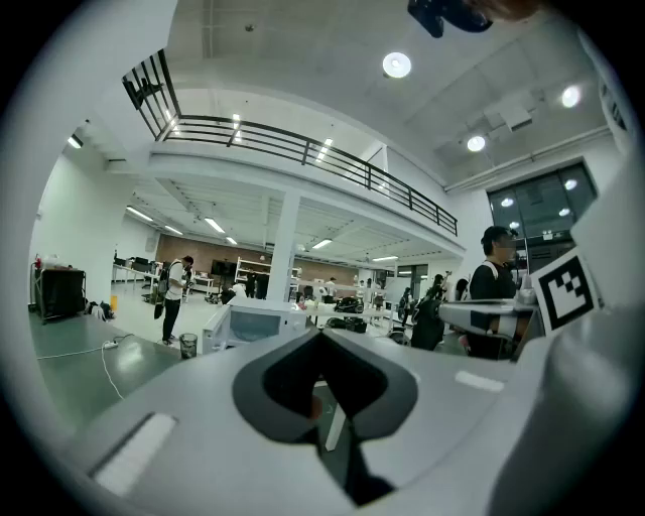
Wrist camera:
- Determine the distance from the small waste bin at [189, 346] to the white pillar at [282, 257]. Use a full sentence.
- The distance from the small waste bin at [189, 346] to the white pillar at [282, 257] is 1.54 m.
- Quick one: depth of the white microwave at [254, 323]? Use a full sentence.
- The distance from the camera to the white microwave at [254, 323] is 0.79 m.
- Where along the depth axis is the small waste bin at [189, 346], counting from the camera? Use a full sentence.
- Looking through the camera, the small waste bin at [189, 346] is about 1.26 m away.
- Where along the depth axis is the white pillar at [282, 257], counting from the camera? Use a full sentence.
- The white pillar at [282, 257] is at a depth of 1.83 m.
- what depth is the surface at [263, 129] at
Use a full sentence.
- The z-distance from the camera to the surface at [263, 129] is 2.02 m.
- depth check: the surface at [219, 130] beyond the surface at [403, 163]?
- no
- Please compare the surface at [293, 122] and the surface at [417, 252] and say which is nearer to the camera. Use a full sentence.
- Between the surface at [293, 122] and the surface at [417, 252], the lens is nearest to the surface at [293, 122].
